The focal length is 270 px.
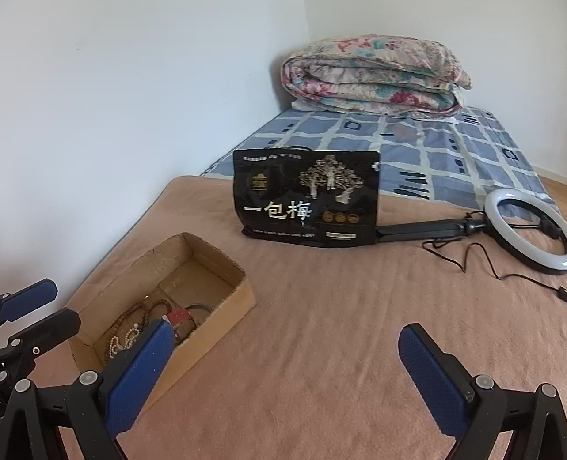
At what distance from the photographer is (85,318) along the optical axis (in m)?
0.321

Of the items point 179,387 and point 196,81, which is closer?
point 179,387

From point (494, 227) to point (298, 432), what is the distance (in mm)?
463

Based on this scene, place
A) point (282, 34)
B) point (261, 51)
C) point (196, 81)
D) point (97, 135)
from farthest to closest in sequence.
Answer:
point (282, 34)
point (261, 51)
point (196, 81)
point (97, 135)

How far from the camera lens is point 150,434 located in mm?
235

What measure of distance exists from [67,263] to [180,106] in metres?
0.484

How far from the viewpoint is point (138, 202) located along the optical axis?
0.590m

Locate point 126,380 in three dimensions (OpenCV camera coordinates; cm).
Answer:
(-5.0, 4.7, 6.6)

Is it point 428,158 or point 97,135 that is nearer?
point 97,135

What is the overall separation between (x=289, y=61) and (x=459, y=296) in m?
0.996

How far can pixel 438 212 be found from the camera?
0.465 m

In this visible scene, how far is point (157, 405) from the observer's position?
26.7 centimetres

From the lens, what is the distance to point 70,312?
123mm

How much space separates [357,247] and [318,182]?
0.123 metres

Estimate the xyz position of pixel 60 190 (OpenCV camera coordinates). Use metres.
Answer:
(-0.439, -0.085, 0.399)

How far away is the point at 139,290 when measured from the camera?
0.392 metres

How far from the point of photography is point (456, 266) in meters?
0.369

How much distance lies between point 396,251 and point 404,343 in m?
0.344

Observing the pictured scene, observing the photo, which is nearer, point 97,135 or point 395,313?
point 395,313

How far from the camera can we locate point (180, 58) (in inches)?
23.37

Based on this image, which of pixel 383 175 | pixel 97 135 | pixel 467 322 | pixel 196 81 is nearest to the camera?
pixel 467 322

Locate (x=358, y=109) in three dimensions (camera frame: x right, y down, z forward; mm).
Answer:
(299, -486, 987)

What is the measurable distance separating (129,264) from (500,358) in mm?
642
